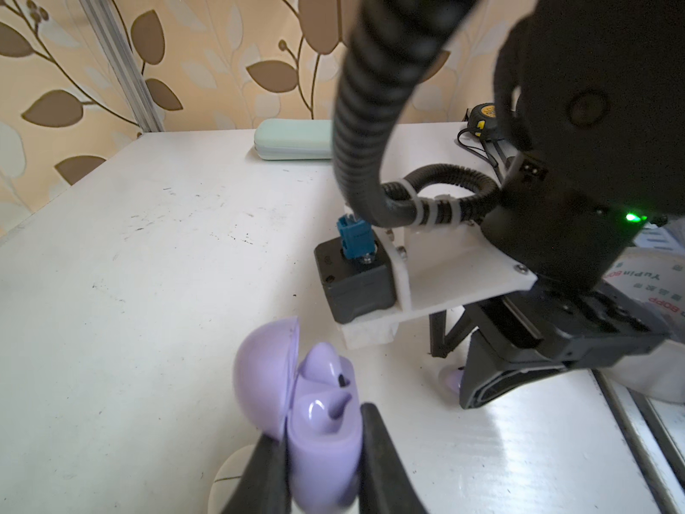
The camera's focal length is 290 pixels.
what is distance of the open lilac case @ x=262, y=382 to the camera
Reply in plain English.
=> From the lens, the open lilac case @ x=262, y=382 is about 8.1 cm away.
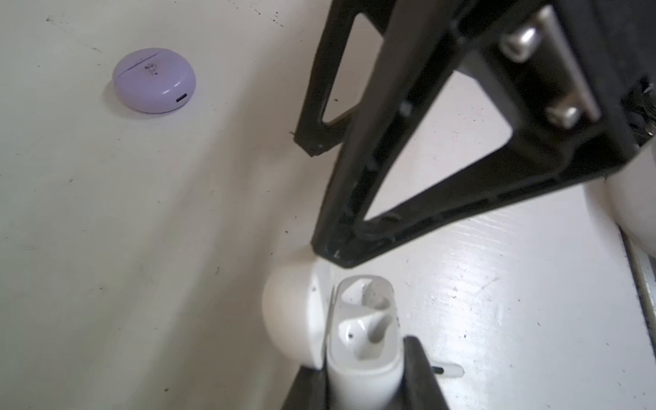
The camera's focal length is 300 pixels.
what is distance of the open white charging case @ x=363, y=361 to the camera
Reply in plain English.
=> From the lens, the open white charging case @ x=363, y=361 is about 7.6 cm away.
